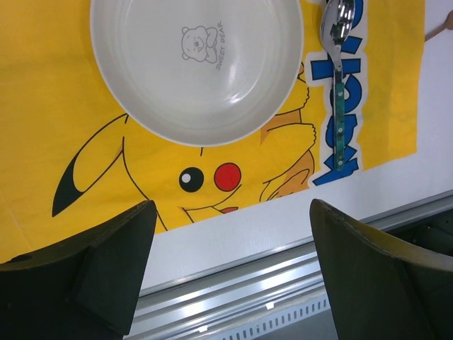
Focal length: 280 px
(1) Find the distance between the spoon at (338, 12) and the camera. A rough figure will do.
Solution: About 29 cm from the camera.
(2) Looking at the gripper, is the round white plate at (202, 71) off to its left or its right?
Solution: It's left for the round white plate at (202, 71).
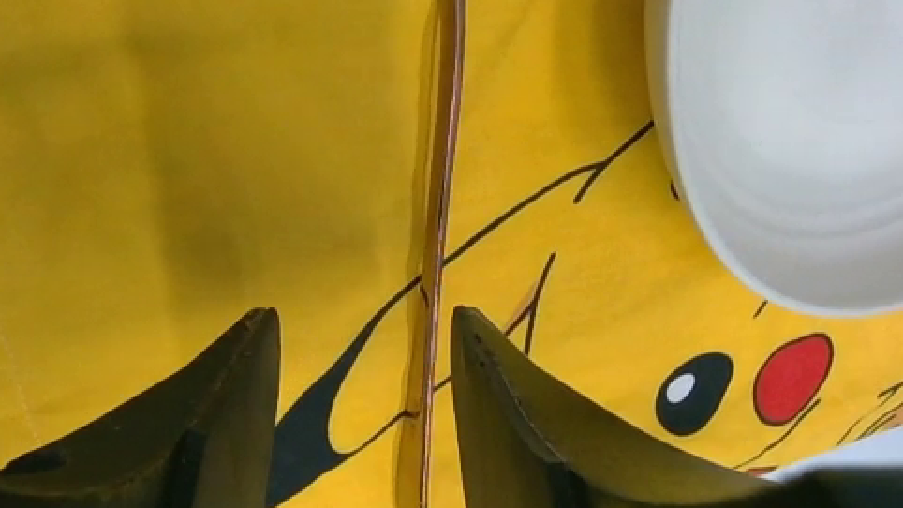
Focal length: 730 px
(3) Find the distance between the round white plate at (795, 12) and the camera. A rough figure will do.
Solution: About 17 cm from the camera.
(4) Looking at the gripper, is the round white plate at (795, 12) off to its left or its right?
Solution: It's right for the round white plate at (795, 12).
